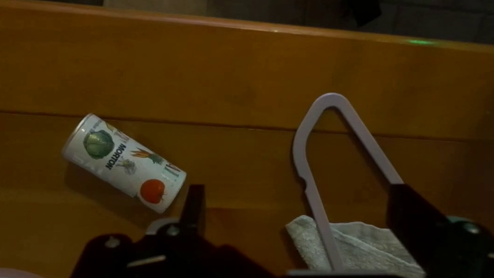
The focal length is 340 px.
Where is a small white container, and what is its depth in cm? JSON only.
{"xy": [100, 149], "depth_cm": 25.1}
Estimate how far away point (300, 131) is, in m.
0.300
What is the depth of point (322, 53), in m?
0.286
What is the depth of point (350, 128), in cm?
30.7
